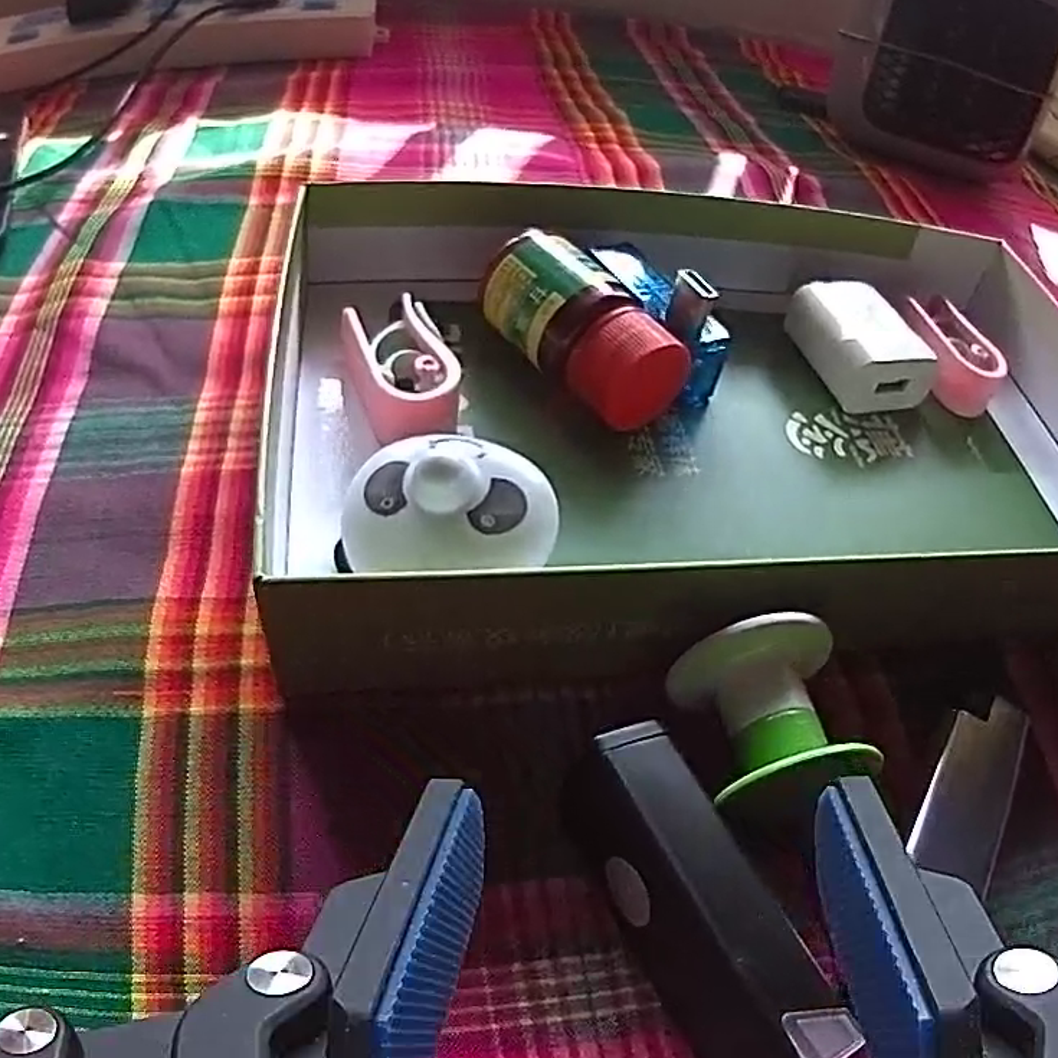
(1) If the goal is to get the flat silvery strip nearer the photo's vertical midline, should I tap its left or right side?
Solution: Right.
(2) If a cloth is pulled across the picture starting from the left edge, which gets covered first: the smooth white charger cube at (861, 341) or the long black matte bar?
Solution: The long black matte bar.
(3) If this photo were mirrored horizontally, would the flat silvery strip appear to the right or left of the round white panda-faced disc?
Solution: Left.
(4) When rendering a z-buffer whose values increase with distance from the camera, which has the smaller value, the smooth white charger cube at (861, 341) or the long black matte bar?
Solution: The long black matte bar.
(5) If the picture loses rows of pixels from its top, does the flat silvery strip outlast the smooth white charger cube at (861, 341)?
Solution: Yes.
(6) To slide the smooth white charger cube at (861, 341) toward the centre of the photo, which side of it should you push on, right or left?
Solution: Right.
